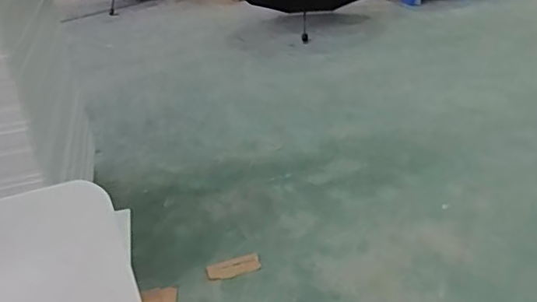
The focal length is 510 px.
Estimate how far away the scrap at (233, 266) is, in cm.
151.9
